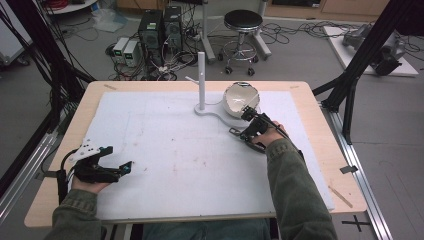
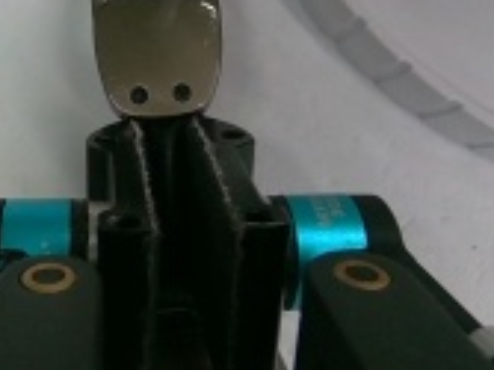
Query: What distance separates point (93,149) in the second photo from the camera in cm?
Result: 8.9
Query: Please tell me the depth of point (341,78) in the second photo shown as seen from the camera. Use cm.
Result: 12.6
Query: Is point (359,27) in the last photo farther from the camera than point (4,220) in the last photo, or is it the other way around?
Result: point (359,27) in the last photo
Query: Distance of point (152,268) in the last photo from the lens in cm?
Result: 7.7
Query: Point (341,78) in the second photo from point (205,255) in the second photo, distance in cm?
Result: 5.6
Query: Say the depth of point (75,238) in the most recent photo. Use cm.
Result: 8.2
